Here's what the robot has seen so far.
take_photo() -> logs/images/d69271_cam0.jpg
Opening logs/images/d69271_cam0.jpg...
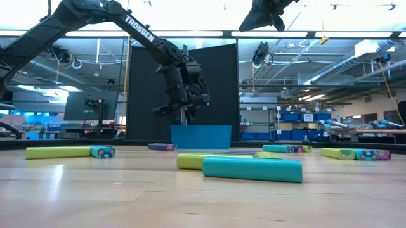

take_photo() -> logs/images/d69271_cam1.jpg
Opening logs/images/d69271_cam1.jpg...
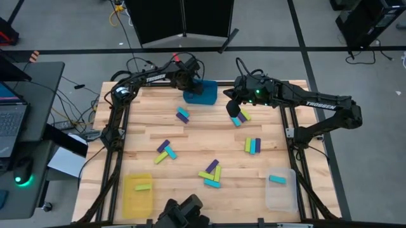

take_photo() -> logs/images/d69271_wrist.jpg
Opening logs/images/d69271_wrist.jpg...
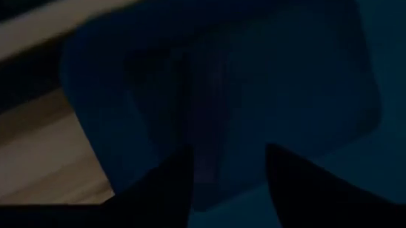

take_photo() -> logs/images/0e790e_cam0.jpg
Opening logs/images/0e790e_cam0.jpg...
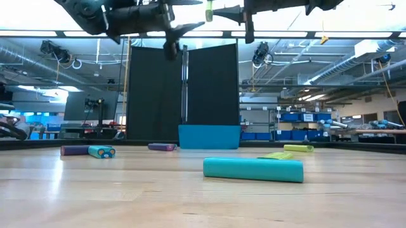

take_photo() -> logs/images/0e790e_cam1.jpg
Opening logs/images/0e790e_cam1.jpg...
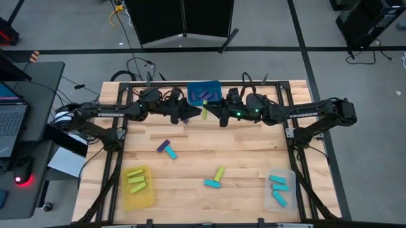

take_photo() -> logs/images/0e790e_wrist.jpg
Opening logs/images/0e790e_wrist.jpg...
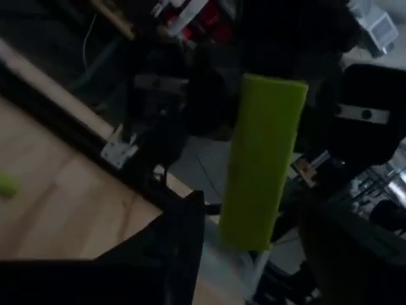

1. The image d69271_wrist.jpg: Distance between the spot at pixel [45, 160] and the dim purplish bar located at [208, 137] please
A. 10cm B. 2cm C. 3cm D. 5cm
A
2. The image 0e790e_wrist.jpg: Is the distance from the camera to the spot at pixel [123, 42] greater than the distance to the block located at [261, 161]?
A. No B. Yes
B
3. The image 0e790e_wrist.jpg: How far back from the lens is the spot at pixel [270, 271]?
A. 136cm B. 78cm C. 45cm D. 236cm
B
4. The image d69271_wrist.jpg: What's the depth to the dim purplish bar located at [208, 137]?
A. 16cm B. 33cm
A
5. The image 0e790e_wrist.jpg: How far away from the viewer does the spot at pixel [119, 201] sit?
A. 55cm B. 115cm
A
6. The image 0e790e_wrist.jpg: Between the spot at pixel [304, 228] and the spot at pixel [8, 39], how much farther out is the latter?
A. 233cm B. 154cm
A
